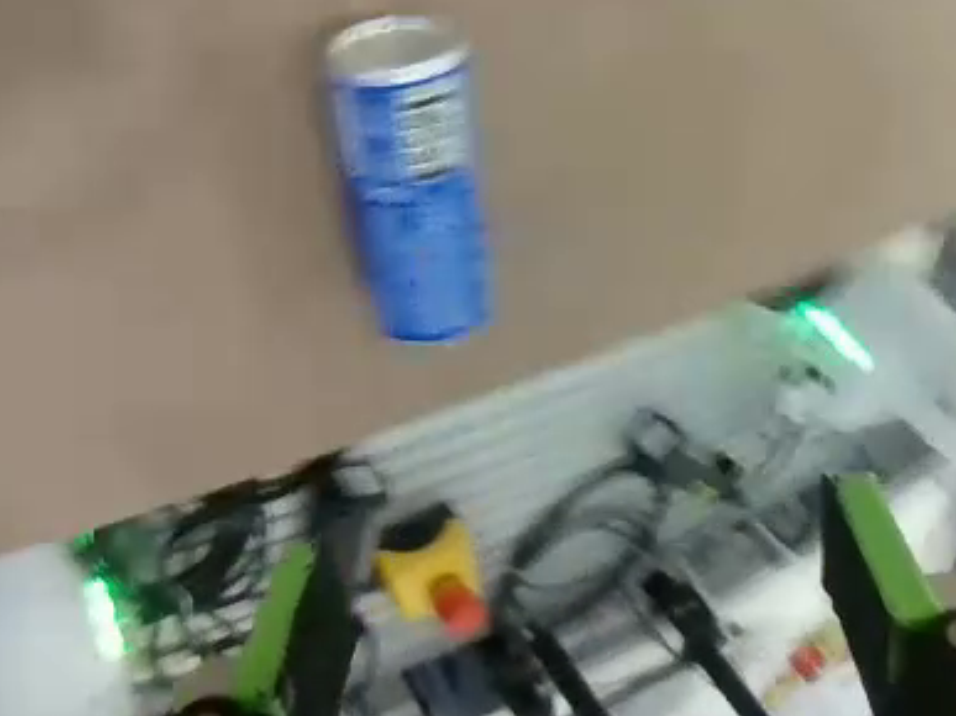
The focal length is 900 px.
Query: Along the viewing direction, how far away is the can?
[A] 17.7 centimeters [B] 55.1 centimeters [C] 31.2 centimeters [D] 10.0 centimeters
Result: C
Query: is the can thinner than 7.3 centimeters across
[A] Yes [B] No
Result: A
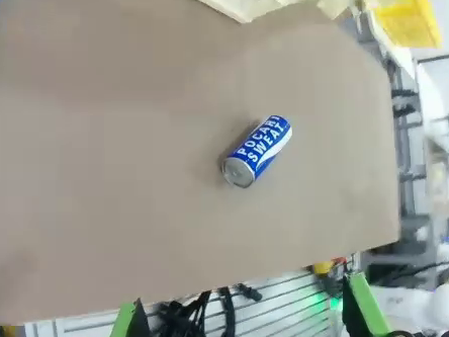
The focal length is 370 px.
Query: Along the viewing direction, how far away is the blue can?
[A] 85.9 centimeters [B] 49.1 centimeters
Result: B
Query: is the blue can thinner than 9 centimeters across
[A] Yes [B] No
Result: A
